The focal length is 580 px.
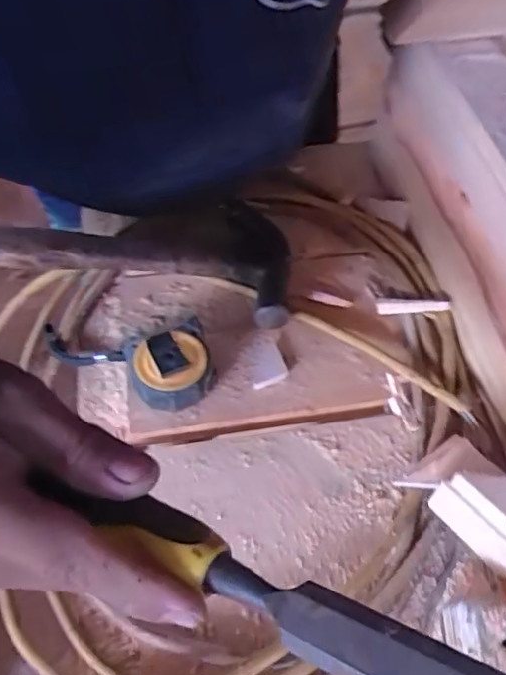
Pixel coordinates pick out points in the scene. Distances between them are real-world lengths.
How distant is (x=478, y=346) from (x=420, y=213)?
0.449 feet

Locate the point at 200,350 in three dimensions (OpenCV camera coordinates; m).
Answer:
(-0.039, 0.010, 0.428)

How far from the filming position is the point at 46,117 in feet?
1.00

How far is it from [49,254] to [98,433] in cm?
27.2

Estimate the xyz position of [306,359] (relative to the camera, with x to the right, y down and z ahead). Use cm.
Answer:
(4.3, 1.8, 45.9)

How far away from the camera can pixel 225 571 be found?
0.660 ft

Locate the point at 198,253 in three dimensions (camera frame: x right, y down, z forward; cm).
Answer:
(-4.5, -6.9, 48.5)

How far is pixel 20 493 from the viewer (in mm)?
203

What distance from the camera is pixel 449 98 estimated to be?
440 millimetres

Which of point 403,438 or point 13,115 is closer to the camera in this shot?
point 13,115

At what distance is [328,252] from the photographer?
53.4 centimetres

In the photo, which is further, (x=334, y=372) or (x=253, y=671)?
(x=334, y=372)

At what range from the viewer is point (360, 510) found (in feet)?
1.28

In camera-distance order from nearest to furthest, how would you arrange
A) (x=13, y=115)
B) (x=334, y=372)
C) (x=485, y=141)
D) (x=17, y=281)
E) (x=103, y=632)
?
1. (x=13, y=115)
2. (x=103, y=632)
3. (x=485, y=141)
4. (x=334, y=372)
5. (x=17, y=281)

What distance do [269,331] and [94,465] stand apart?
26.5cm

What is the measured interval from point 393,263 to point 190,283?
178 millimetres

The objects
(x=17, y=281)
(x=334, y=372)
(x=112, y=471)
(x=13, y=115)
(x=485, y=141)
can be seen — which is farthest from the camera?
(x=17, y=281)

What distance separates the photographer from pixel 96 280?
49.8cm

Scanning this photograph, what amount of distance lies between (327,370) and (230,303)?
0.334 ft

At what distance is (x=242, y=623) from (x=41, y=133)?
304 mm

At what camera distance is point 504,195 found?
384 millimetres

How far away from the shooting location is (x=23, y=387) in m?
0.23

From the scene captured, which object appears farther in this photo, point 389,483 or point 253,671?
point 389,483
